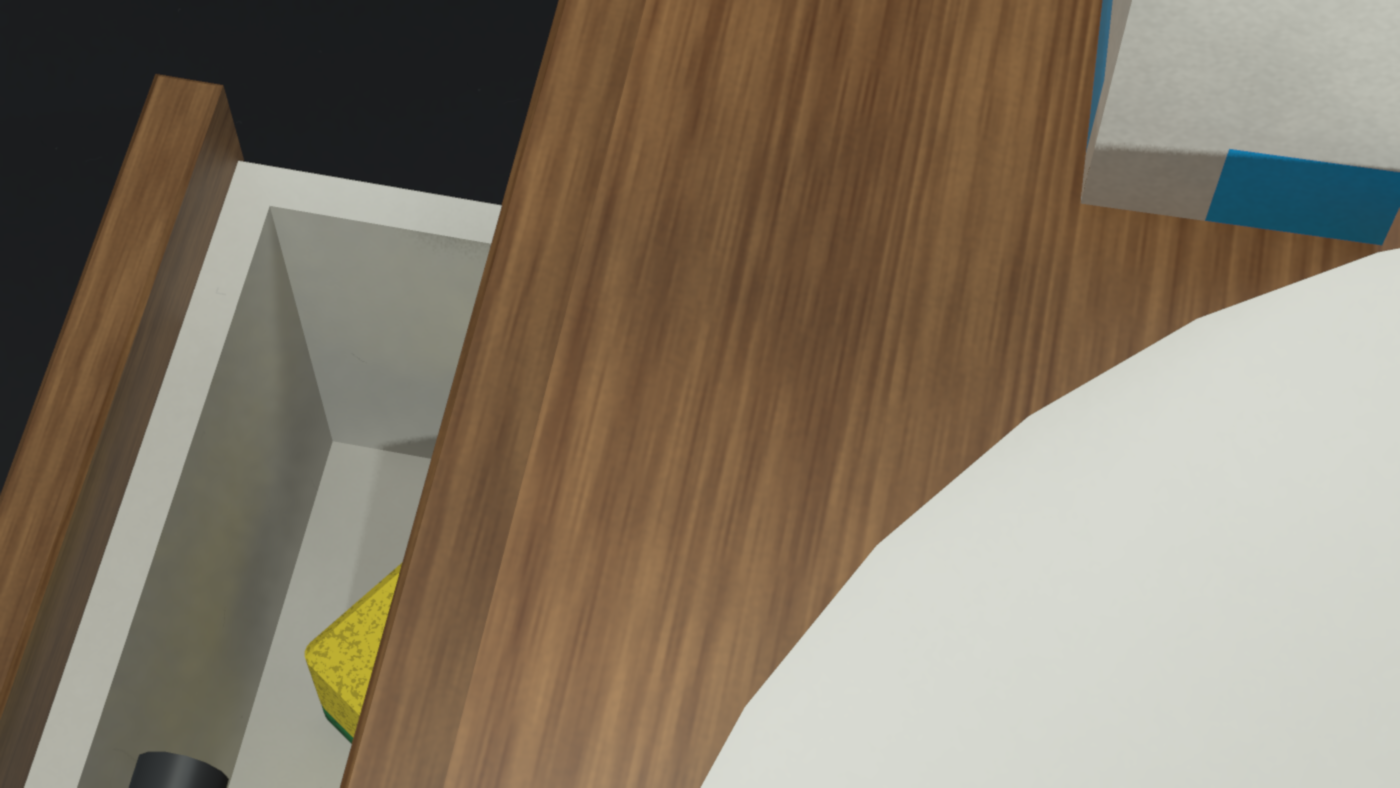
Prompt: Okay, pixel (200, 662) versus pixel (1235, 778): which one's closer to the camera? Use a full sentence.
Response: Weighing pixel (200, 662) against pixel (1235, 778) for camera distance, the nearer is pixel (1235, 778).

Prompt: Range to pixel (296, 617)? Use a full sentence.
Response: The z-distance from the camera to pixel (296, 617) is 19.7 inches.

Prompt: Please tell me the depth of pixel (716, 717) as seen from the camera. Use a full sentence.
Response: From where the picture was taken, pixel (716, 717) is about 8.8 inches away.

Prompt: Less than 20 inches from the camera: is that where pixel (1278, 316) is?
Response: yep

